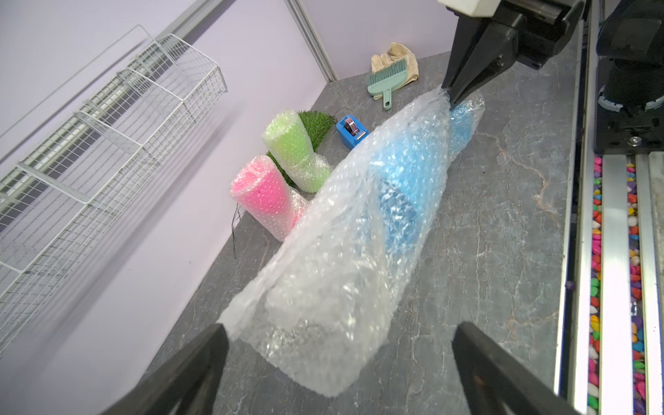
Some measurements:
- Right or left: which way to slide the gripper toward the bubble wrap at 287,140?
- It's left for the bubble wrap at 287,140.
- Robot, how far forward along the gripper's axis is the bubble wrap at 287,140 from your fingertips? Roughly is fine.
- The bubble wrap at 287,140 is 43 cm ahead.
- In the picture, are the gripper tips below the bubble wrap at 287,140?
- Yes.
